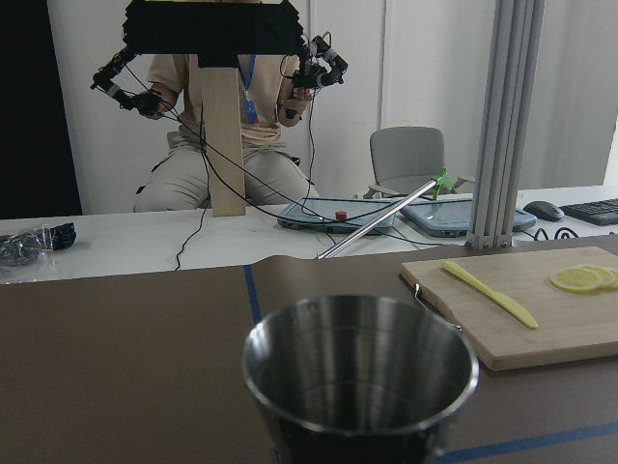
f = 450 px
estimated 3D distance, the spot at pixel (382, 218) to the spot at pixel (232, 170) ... 438 mm
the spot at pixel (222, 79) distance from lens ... 1157 mm
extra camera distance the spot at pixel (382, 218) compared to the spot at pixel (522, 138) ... 407 mm
